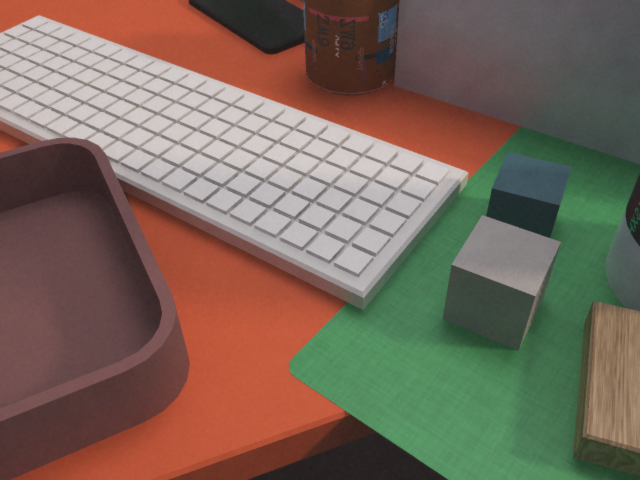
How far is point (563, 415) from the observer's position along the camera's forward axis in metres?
0.32

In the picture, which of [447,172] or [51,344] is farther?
[447,172]

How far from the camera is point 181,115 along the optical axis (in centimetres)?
47.9

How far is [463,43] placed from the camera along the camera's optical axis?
0.48 m

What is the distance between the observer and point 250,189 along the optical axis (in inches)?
16.40

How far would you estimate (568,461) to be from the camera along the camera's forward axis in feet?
0.98

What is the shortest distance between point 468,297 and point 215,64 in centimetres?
33.5

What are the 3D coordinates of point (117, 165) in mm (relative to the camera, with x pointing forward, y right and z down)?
(443, -136, -50)

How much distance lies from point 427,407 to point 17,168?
28.8 cm

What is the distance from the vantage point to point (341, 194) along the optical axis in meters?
0.41

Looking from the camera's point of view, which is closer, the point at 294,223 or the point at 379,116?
the point at 294,223

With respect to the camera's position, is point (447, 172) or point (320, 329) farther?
point (447, 172)

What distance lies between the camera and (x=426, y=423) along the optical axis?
0.31 meters

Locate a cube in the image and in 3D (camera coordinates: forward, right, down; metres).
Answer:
(499,281), at (0.321, 0.087, 0.020)

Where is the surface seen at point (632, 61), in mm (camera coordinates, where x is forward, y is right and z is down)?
(416, 197, -112)

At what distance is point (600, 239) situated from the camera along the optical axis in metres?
0.40

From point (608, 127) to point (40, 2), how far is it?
549mm

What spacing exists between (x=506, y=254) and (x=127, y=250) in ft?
0.72
